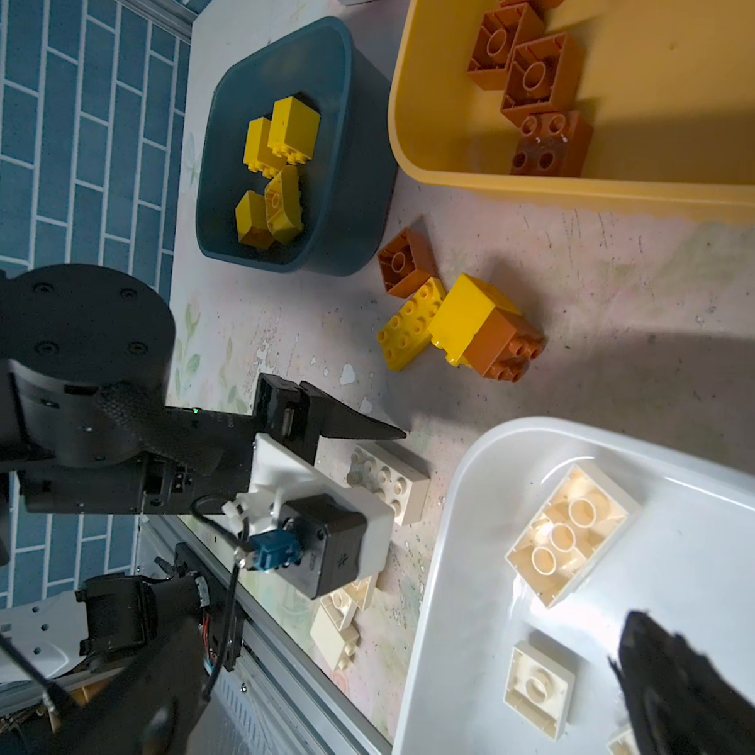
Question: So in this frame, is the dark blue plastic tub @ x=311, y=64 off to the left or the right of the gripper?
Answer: left

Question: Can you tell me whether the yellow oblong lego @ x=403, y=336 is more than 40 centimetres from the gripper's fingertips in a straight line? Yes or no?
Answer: no

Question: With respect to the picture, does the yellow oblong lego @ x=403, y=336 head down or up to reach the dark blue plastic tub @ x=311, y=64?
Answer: up

